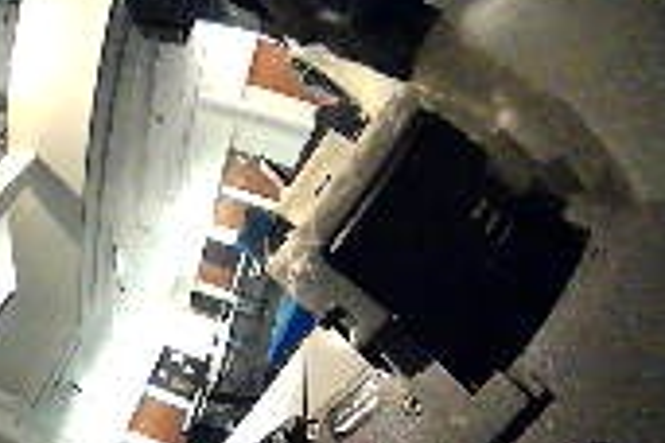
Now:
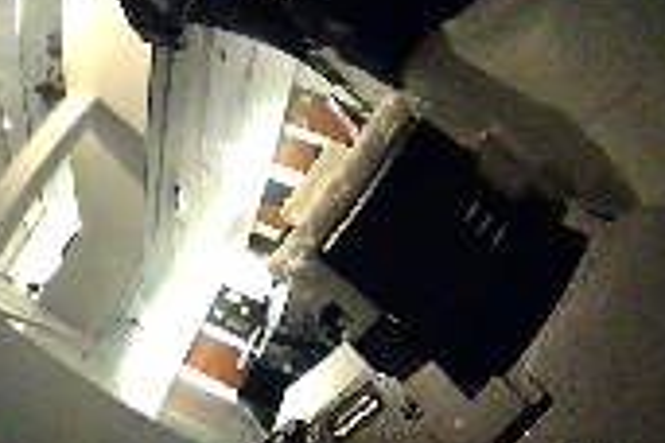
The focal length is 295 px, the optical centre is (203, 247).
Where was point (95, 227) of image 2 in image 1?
[31, 287]
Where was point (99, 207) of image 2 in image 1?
[36, 267]
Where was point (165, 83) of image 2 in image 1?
[103, 146]
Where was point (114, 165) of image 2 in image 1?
[52, 224]
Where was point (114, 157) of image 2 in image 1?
[52, 216]
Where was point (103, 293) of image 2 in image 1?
[38, 356]
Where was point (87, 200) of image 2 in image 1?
[24, 259]
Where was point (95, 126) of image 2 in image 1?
[33, 183]
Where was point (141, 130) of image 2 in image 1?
[79, 190]
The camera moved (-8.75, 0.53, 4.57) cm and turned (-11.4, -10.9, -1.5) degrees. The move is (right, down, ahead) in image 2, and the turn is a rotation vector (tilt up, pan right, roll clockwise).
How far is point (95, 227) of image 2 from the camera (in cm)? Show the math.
Same point in image 1: (31, 287)
Lens distortion: too large to triangulate
Depth by eye ≈ 481.8 cm
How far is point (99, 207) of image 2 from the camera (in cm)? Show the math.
Same point in image 1: (36, 267)
Lens distortion: too large to triangulate
Depth by eye ≈ 455.1 cm
